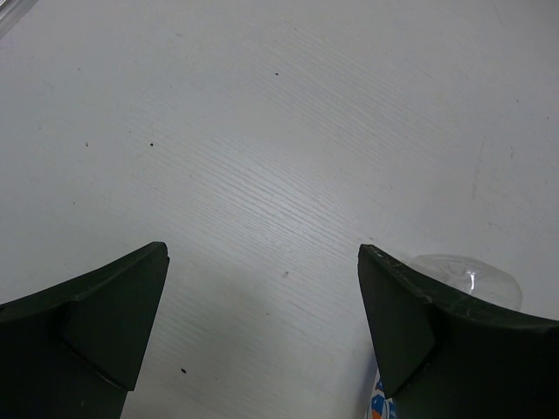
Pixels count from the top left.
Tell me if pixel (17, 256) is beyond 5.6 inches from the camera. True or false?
true
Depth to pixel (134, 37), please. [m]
Close to 0.258 metres.
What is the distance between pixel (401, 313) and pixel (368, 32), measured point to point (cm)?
Just about 28.7 centimetres.
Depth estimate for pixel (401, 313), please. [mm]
It's about 97 millimetres away.
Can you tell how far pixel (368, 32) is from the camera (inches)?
About 12.0 inches from the camera.
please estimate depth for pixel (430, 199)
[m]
I'd estimate 0.288 metres.
